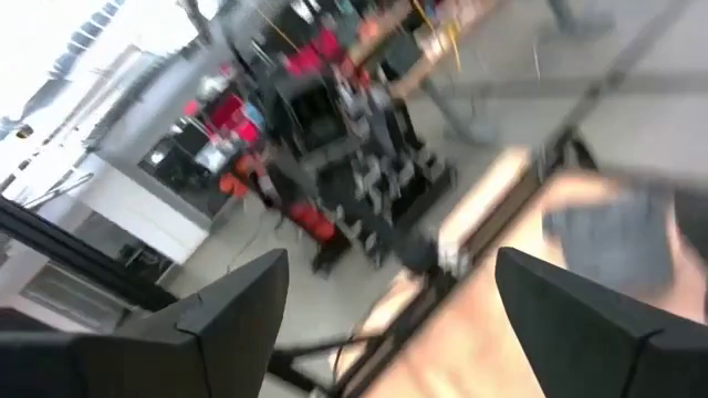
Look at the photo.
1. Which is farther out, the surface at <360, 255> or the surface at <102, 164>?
The surface at <102, 164>
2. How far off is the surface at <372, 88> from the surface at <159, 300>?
2.16 metres
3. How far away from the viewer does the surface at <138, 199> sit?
5.46 metres
